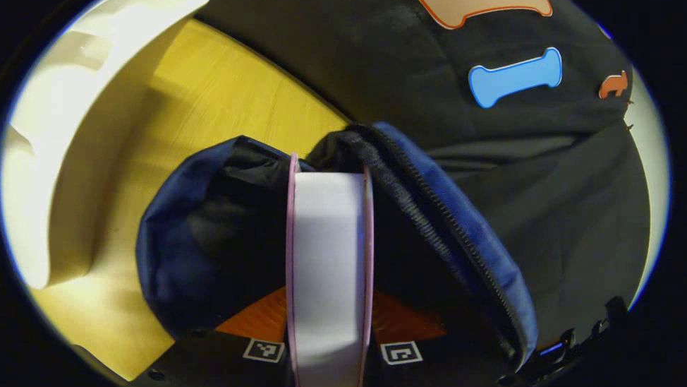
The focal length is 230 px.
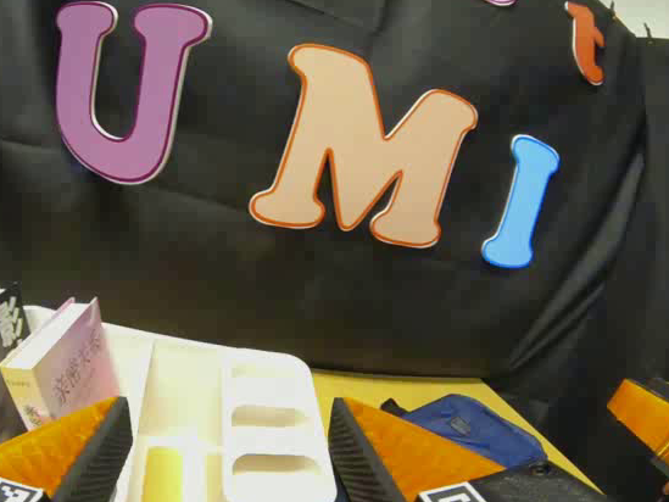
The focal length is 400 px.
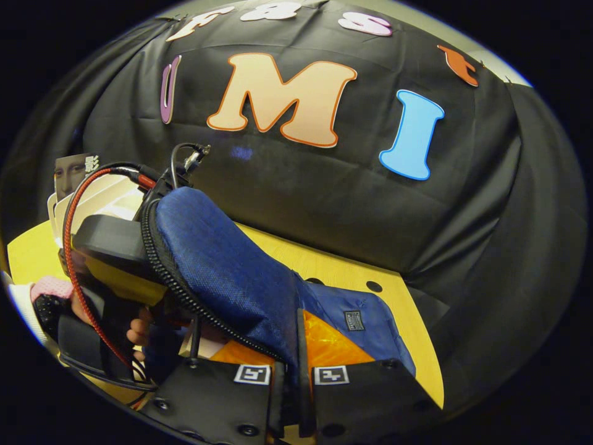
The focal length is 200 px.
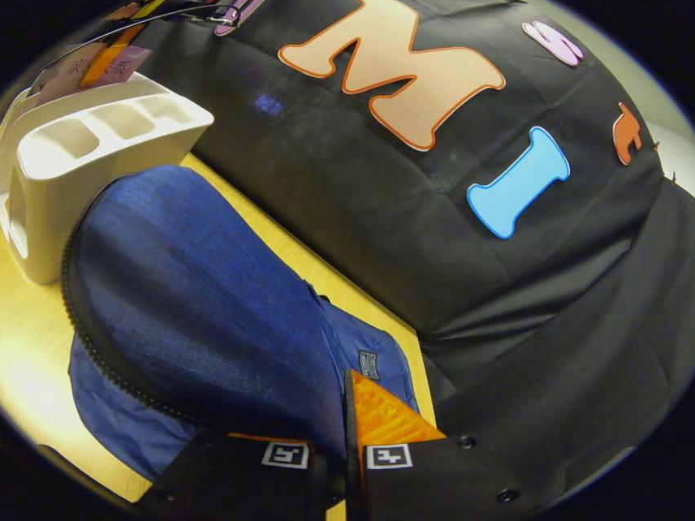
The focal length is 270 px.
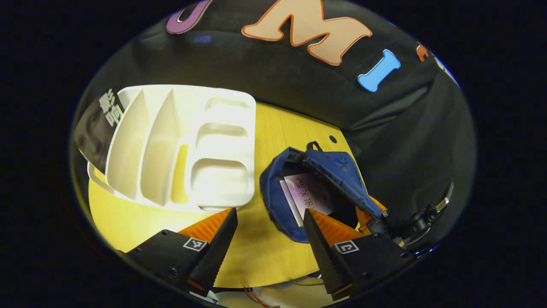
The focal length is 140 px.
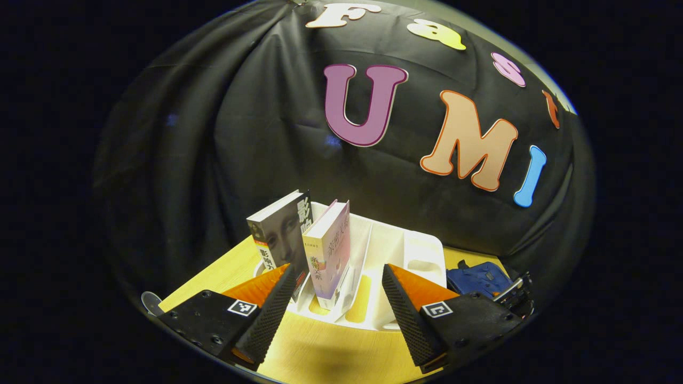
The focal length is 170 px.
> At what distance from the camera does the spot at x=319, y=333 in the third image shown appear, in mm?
102
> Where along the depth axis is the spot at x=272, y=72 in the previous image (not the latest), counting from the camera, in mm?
376
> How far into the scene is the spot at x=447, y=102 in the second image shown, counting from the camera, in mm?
555
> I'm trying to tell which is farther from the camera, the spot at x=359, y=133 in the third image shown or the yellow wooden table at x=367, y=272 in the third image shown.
yellow wooden table at x=367, y=272 in the third image shown
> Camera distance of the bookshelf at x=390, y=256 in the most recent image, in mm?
399
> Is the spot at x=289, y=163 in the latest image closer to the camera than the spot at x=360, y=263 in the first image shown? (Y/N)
N
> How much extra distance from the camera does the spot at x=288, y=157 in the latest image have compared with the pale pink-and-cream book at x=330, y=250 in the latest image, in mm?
296
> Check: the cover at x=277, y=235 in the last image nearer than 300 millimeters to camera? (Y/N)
Y
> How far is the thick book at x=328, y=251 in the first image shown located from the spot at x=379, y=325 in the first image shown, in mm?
43
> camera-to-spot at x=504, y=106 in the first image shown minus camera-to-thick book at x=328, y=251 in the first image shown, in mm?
209
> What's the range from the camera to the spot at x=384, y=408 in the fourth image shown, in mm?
99
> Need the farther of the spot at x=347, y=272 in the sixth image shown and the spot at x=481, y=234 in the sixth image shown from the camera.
spot at x=481, y=234 in the sixth image shown
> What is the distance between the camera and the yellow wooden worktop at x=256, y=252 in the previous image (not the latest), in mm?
260
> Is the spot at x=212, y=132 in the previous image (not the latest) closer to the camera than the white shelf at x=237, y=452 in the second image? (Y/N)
Y
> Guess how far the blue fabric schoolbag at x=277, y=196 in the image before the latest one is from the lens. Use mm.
344
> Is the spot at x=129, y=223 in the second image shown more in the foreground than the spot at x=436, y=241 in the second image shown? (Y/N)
Y
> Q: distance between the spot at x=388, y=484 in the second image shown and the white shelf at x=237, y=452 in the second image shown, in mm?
250
